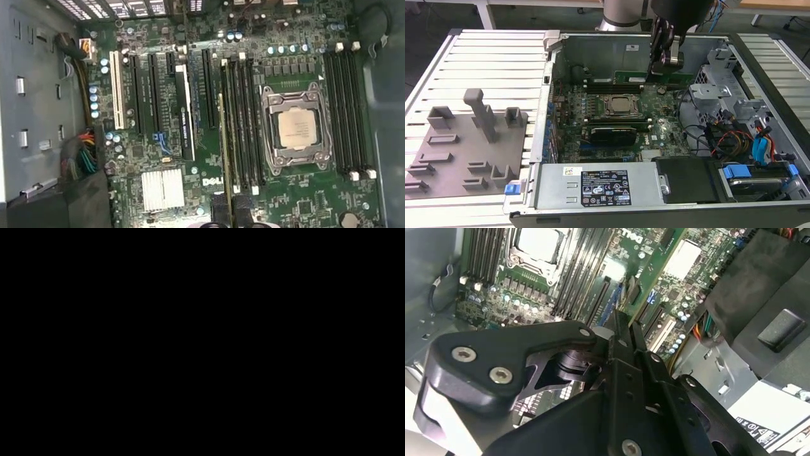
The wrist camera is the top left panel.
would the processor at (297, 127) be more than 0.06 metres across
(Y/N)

N

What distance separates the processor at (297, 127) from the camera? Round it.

0.34 metres

